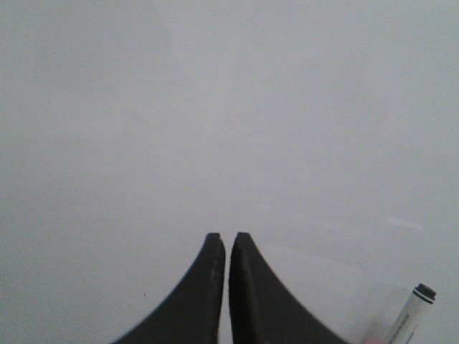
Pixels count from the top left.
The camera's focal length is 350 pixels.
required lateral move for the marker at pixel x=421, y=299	right
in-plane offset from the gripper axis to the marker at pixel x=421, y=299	5.6 inches right and 4.6 inches down
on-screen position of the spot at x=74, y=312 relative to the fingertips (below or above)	below
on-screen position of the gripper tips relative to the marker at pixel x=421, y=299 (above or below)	above
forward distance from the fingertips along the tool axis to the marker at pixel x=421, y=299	4.3 inches
